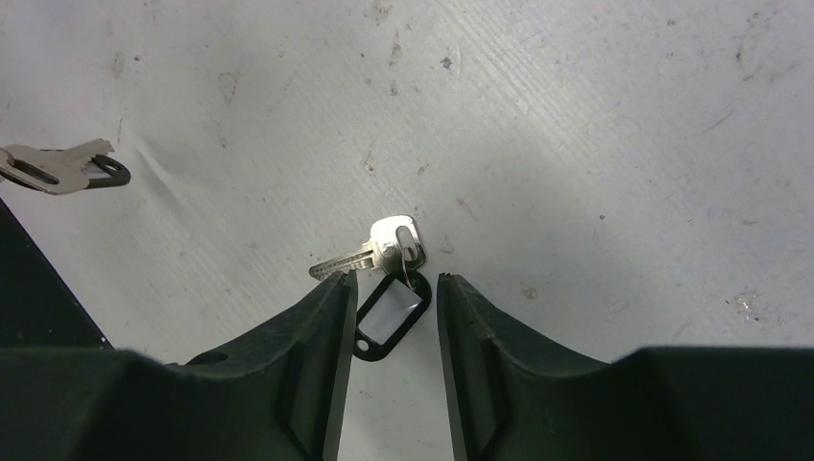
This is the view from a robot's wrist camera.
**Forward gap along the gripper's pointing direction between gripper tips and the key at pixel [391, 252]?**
0.9 inches

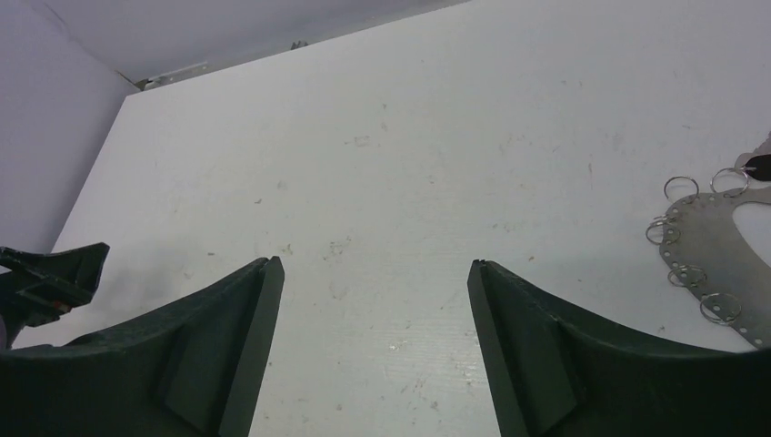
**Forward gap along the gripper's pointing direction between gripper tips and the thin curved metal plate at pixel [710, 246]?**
3.6 inches

